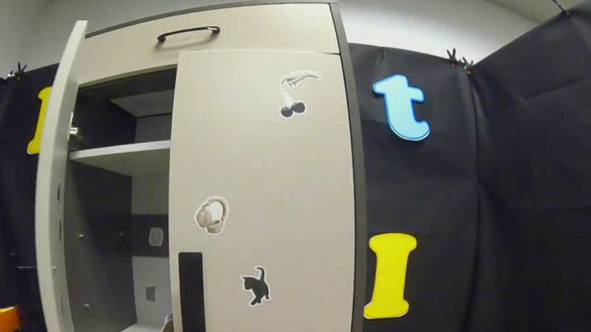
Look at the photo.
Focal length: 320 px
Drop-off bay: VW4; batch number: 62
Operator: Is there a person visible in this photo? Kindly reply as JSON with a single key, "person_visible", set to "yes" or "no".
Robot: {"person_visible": "no"}
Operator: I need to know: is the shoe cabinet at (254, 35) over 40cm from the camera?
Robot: Yes
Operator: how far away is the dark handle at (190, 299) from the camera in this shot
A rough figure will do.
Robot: 37cm
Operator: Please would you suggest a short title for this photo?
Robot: Cabinet with an open door
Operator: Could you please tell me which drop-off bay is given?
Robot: The drop-off bay is VW4.
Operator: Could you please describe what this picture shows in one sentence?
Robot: A pale cabinet with one door open and stickers on the other stands in front of dark sheeting decorated with colourful letter shapes.
